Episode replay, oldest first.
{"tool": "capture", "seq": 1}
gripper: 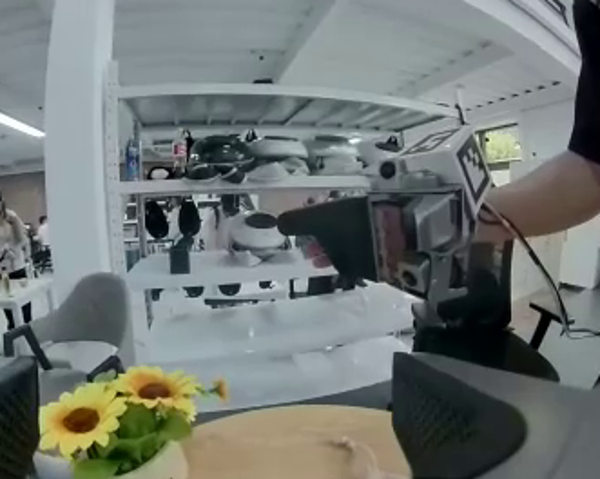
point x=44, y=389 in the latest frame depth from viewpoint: 2.1 ft
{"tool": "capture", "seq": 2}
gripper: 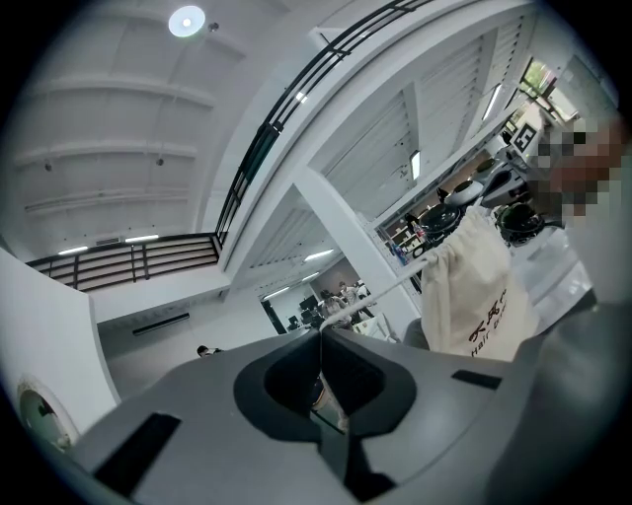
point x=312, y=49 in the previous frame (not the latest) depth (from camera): 7.1 ft
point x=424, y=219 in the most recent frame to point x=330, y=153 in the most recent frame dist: 3.4 ft
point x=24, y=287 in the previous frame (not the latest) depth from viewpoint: 4.6 ft
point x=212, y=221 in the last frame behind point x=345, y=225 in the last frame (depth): 10.3 ft
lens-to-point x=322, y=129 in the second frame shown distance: 3.6 ft
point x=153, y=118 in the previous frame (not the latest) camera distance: 4.4 ft
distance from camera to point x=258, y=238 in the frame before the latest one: 4.5 ft
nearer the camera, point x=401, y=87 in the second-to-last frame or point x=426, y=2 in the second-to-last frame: point x=426, y=2 in the second-to-last frame
